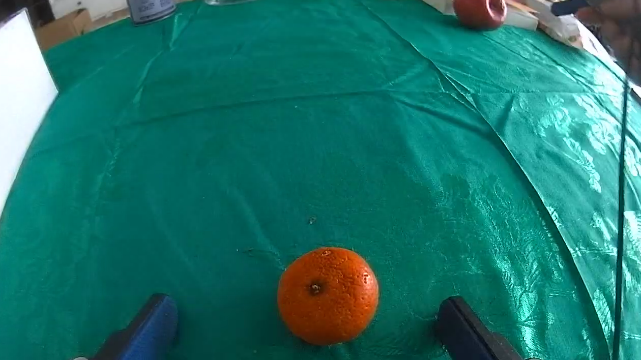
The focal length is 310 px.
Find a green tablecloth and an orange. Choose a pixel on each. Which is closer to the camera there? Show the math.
Green tablecloth: at (259, 126), depth ≈ 17.6 cm
Orange: at (327, 295), depth ≈ 9.3 cm
Compare the depths: 9.3 < 17.6
Closer: orange
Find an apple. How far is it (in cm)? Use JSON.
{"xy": [480, 4], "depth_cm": 26.6}
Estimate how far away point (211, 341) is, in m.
0.11
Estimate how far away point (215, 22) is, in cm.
29.1
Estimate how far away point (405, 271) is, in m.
0.12
